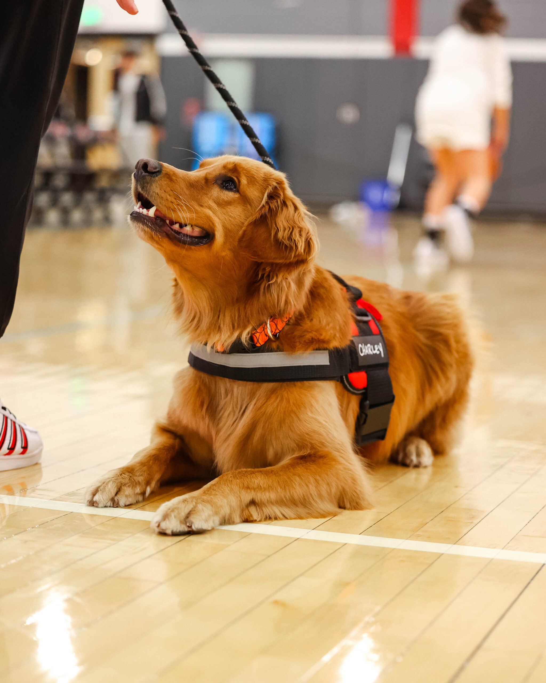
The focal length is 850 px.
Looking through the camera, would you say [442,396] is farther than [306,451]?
Yes

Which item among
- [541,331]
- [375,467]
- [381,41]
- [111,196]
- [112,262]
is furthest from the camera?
[381,41]

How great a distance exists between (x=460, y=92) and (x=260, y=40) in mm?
10059

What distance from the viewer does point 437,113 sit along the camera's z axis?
870cm

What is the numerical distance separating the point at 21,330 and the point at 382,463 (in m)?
2.85

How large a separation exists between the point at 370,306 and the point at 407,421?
1.44 feet

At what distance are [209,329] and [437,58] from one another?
24.2ft

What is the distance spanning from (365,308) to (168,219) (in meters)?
0.77

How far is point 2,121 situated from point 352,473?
1.45 m

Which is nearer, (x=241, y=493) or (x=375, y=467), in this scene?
(x=241, y=493)

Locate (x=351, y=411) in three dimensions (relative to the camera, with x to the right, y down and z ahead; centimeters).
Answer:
(25, 22, 267)

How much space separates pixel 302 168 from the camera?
18266 millimetres

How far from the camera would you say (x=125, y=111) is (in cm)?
1498

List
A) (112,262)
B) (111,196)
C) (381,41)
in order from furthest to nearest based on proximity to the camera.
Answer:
(381,41), (111,196), (112,262)

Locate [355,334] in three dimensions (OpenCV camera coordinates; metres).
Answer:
(0.26, -0.02, 2.66)

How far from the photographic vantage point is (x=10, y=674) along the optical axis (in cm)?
149

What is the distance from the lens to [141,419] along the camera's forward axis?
340 cm

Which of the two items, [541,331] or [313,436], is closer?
[313,436]

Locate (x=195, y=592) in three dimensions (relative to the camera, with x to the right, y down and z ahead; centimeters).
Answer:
(-17, 55, 185)

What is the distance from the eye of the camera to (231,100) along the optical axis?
290 centimetres

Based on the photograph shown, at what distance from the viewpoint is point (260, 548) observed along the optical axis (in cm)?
213

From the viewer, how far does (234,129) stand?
18047 millimetres

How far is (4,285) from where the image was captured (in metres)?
2.58
